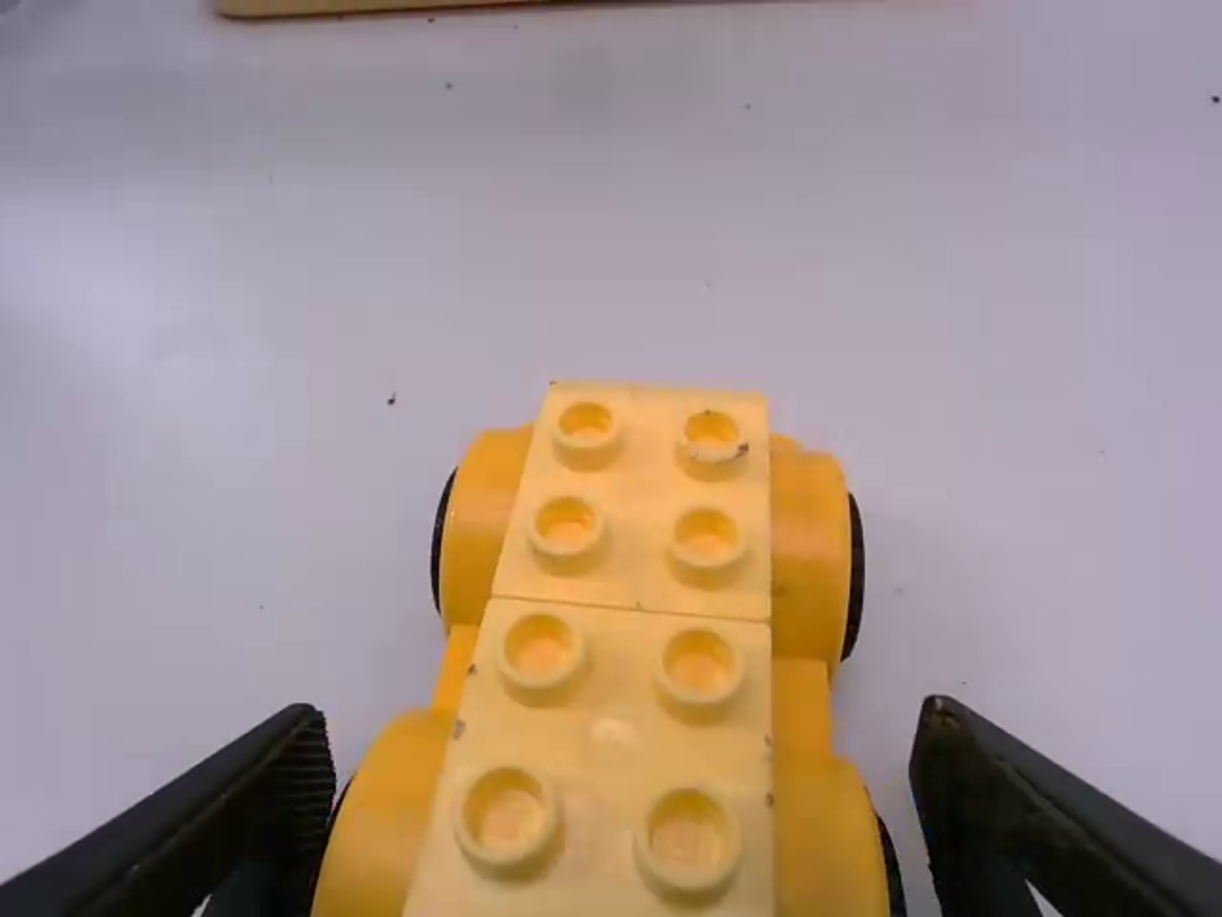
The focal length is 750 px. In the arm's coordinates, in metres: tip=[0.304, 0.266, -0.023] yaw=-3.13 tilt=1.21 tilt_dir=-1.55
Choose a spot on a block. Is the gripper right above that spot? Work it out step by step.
Block: at (604, 788)
Going straight down, the gripper lands at: (618, 742)
Error right in the picture ~ 0.000 m
Error up in the picture ~ -0.017 m
Picture right, in the arm's axes = (cos(yaw), sin(yaw)) = (cos(-3.13), sin(-3.13)) = (-1.000, -0.012)
Picture up, in the arm's axes = (-sin(yaw), cos(yaw)) = (0.012, -1.000)
Move = error right * picture right + error up * picture up = 0.000 * (-1.000, -0.012) + (-0.017) * (0.012, -1.000) = (0.000, 0.017) m
Goal = tip + move = (0.304, 0.266) + (0.000, 0.017) = (0.304, 0.283) m
Distance to move = sqrt(0.000**2 + 0.017**2) = 0.017 m
Lined up (within 0.02 m)? 0.017 < 0.02, so yes
